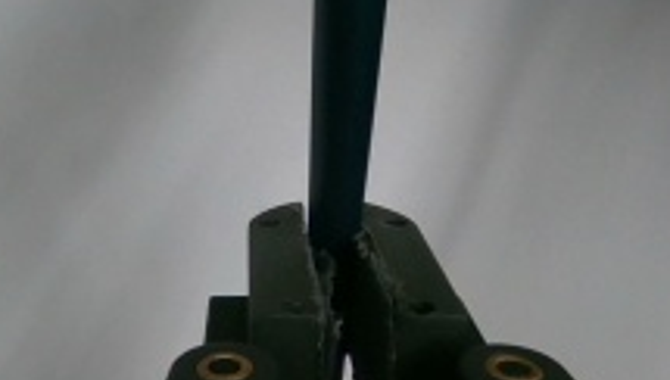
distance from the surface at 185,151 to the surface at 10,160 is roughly 5cm
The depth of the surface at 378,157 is 22cm.
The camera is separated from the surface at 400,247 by 9cm.
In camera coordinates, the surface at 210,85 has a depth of 21cm.
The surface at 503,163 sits 23cm from the camera.
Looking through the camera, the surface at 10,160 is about 19cm away.
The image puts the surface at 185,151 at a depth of 20cm.
